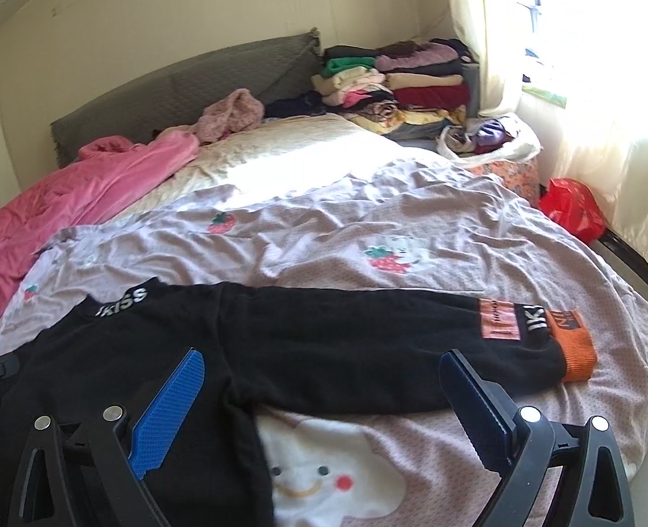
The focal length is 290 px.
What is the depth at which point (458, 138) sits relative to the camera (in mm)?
1311

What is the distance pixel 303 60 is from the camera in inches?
65.39

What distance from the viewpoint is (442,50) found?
135.5 centimetres

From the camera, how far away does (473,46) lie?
1.338 meters

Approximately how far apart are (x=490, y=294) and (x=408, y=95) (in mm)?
1557

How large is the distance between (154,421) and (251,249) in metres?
0.355

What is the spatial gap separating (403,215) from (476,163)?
3.364 ft

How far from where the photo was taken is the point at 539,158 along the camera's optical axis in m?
1.194

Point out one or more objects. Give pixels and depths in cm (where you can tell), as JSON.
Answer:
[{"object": "sweater", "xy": [276, 339], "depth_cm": 26.2}, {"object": "orange cuff", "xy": [575, 349]}, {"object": "red bag", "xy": [570, 207]}]

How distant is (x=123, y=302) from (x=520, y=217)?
587mm

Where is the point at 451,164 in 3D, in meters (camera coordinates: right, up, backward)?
(0.297, 0.233, -0.609)

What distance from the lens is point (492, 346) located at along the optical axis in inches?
8.67

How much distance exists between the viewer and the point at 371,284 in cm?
30.8

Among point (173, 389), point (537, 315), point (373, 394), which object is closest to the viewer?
point (173, 389)

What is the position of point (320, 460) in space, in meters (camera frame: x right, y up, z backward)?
(-0.002, -0.139, -0.172)

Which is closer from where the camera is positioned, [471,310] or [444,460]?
[444,460]

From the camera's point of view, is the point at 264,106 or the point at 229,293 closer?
the point at 229,293

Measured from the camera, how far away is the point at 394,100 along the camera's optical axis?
142.8 cm
